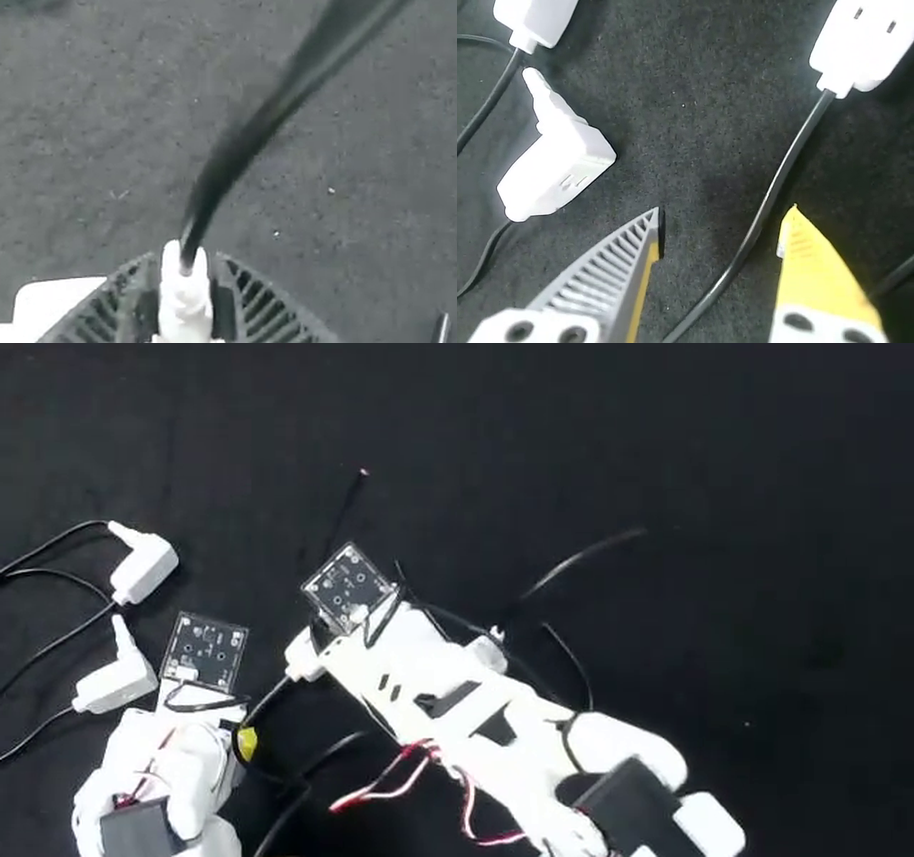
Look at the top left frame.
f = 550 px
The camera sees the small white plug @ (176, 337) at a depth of 5 in.
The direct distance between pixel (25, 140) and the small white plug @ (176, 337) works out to 3 in.
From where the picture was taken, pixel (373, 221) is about 6 in away.
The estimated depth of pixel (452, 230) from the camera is 6 in.
